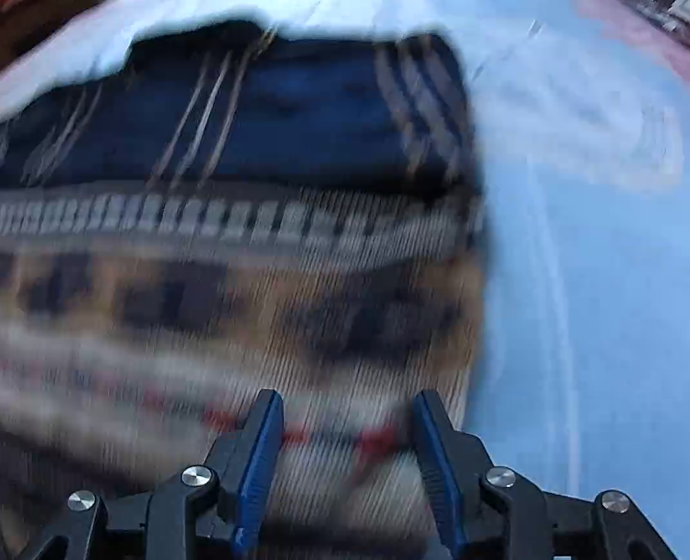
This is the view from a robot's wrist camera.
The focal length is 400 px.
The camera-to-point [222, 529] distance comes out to 6.1 centimeters.
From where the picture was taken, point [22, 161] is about 24.9 centimeters away.
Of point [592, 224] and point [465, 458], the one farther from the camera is point [592, 224].
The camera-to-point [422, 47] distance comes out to 26.2 centimeters.
